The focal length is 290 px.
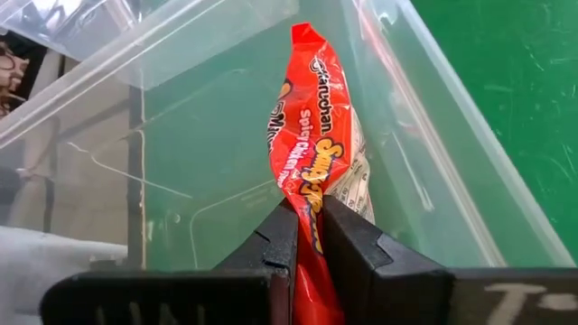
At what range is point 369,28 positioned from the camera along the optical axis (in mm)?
247

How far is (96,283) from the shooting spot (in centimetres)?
3.4

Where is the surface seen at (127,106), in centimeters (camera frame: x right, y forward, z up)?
(-19.1, 35.1, 6.7)

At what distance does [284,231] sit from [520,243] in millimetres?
170

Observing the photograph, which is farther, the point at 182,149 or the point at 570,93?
the point at 182,149

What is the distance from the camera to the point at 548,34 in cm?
19.3

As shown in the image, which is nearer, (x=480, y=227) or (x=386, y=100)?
(x=480, y=227)

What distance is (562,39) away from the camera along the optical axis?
18.9cm

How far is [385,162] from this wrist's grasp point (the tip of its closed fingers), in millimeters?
122

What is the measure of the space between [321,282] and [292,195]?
27 mm

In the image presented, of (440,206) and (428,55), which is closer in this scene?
(440,206)

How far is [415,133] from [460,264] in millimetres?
90

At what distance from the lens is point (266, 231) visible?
0.075 metres

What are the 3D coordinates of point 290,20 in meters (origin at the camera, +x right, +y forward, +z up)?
(0.003, 0.282, 0.136)

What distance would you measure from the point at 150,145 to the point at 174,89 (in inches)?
2.64

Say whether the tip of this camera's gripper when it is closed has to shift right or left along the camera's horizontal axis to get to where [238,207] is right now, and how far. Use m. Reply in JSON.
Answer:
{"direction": "left", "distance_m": 0.052}

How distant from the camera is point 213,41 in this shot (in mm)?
307

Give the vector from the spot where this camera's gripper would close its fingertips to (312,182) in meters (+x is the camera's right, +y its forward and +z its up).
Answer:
(-0.002, -0.013, 0.012)

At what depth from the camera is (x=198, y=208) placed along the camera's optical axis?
0.269 meters

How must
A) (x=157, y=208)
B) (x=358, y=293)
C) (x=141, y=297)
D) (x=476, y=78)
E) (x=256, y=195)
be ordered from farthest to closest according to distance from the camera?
(x=157, y=208) → (x=256, y=195) → (x=476, y=78) → (x=358, y=293) → (x=141, y=297)

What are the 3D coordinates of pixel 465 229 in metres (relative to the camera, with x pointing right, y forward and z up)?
(0.112, 0.183, -0.042)

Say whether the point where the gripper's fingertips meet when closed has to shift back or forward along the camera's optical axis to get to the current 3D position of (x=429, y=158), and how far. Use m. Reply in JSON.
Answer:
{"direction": "forward", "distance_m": 0.093}

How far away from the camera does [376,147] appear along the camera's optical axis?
21.9 centimetres

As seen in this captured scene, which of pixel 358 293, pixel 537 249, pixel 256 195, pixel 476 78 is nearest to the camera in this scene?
pixel 358 293

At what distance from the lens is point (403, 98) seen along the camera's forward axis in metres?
0.220

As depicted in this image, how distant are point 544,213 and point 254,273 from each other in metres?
0.204

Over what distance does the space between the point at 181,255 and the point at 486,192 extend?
0.794 ft
